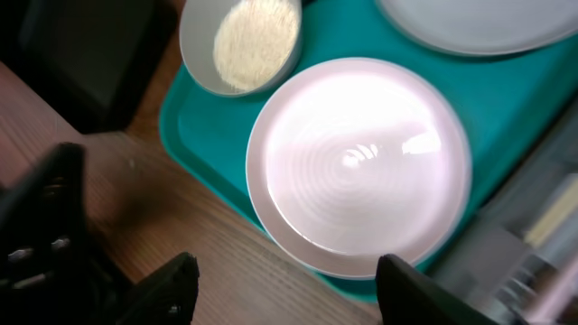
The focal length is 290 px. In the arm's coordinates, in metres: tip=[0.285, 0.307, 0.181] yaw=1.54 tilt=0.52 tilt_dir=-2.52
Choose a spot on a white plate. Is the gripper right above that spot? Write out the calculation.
White plate: pixel (358, 153)
Spot straight below the gripper: (352, 196)
Offset right in the image ≈ 0.005 m
Offset up in the image ≈ 0.038 m
Image right, in the arm's axes = (cos(yaw), sin(yaw)) = (cos(1.54), sin(1.54)) = (0.031, 1.000)
Image up, in the arm's axes = (-sin(yaw), cos(yaw)) = (-1.000, 0.031)
Move = offset right × image right + offset up × image up = 0.005 × (0.031, 1.000) + 0.038 × (-1.000, 0.031) = (-0.038, 0.006) m
Target = tip + move = (0.285, 0.307) + (-0.038, 0.006) = (0.247, 0.313) m
Length of the move = √((-0.038)² + 0.006²) = 0.038 m
Lined up (within 0.02 m)? 0.038 ≥ 0.02, so no
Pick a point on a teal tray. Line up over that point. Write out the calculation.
Teal tray: pixel (507, 93)
Spot straight below the gripper: (352, 196)
Offset right in the image ≈ 0.117 m
Offset up in the image ≈ 0.085 m
Image right, in the arm's axes = (cos(yaw), sin(yaw)) = (cos(1.54), sin(1.54)) = (0.031, 1.000)
Image up, in the arm's axes = (-sin(yaw), cos(yaw)) = (-1.000, 0.031)
Move = offset right × image right + offset up × image up = 0.117 × (0.031, 1.000) + 0.085 × (-1.000, 0.031) = (-0.081, 0.120) m
Target = tip + move = (0.285, 0.307) + (-0.081, 0.120) = (0.204, 0.427) m
Length of the move = √((-0.081)² + 0.120²) = 0.145 m
Lined up already (within 0.02 m)? 0.145 ≥ 0.02, so no
